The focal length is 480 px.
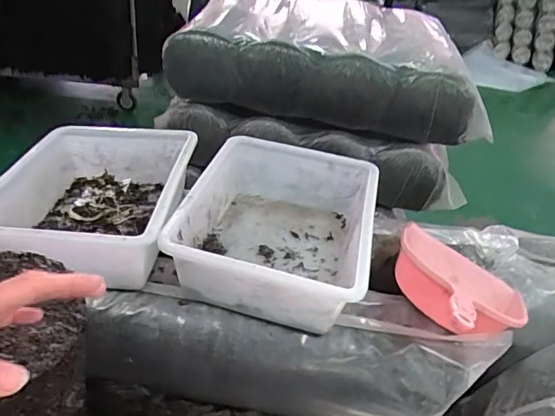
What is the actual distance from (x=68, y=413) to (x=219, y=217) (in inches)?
16.18

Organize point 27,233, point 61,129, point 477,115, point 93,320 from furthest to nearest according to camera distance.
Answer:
1. point 477,115
2. point 61,129
3. point 93,320
4. point 27,233

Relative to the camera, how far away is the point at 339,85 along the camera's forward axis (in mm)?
1260

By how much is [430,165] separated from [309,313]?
0.849 meters

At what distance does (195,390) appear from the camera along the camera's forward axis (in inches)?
27.82

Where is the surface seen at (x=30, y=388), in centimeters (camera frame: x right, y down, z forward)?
(-22.8, 16.7, 42.6)

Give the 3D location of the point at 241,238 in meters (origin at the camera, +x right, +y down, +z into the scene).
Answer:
(-0.065, 0.053, 0.843)

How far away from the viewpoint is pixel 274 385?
0.698m

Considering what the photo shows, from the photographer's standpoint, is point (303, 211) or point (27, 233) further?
point (303, 211)

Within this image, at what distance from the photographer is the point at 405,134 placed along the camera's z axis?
1349 mm

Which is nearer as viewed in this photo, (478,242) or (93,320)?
(93,320)

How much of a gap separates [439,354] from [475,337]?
0.067 meters

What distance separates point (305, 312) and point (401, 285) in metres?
0.201

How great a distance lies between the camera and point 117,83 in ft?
8.314

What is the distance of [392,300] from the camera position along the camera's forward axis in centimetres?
75.6

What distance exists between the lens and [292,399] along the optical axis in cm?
70.4

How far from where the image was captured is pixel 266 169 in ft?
2.990

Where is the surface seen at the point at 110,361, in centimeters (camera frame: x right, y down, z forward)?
(-24.3, 22.4, 67.9)

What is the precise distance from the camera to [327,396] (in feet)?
2.277

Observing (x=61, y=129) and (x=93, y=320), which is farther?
(x=61, y=129)

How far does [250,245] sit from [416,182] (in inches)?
28.15

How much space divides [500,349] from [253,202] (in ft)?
1.571

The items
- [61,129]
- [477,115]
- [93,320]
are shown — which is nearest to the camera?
[93,320]
